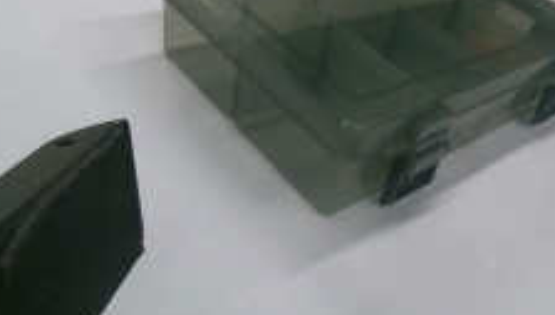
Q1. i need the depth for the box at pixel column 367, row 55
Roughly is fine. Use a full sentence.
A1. From the viewpoint of this photo, the box at pixel column 367, row 55 is 214 mm away.

